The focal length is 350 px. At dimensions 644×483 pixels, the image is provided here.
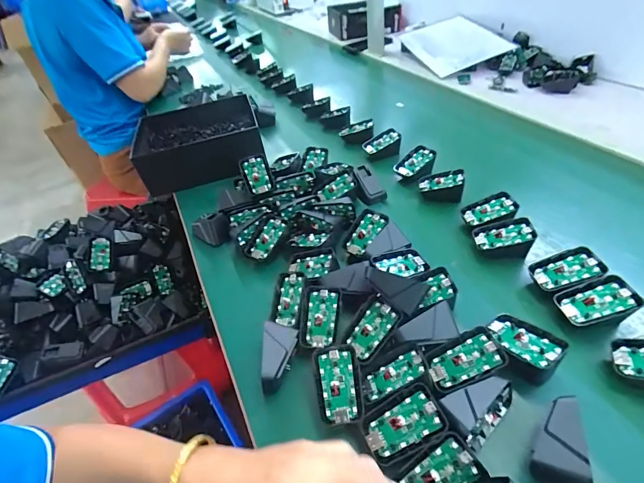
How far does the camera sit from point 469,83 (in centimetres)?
85.9

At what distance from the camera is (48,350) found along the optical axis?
0.64m

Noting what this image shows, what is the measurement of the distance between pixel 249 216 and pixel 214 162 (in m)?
0.23

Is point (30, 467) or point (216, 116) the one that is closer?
point (30, 467)

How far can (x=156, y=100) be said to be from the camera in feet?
3.35

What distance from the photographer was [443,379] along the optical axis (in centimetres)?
34.0

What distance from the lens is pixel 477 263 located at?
0.48 meters

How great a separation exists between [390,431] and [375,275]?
145 mm

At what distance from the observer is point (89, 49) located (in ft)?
2.78

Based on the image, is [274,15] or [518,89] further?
[274,15]

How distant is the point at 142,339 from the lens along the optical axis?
66.7 centimetres

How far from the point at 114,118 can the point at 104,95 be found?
2.30 inches

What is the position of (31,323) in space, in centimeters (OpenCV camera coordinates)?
(-54.0, 15.2, 66.0)

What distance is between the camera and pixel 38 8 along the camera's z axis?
841mm

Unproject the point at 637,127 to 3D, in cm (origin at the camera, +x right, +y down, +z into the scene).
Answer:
(59.4, -21.5, 66.8)

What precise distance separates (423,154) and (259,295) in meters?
0.36

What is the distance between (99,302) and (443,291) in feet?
2.09

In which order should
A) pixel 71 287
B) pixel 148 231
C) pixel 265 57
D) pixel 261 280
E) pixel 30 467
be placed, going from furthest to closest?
pixel 265 57
pixel 148 231
pixel 71 287
pixel 261 280
pixel 30 467

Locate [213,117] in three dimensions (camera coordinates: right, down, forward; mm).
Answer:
(-230, -265, 755)

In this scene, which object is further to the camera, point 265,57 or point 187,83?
point 265,57

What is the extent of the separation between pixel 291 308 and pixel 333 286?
57 mm

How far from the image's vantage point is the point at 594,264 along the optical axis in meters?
0.40

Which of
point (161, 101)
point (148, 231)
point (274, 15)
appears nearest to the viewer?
point (148, 231)
